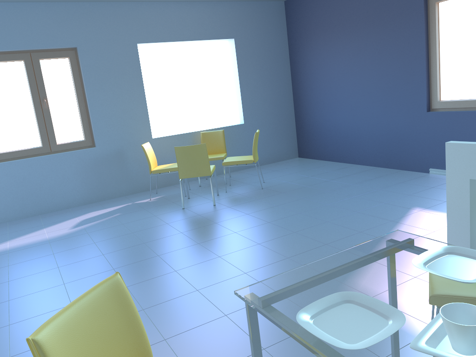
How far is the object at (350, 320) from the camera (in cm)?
101.3
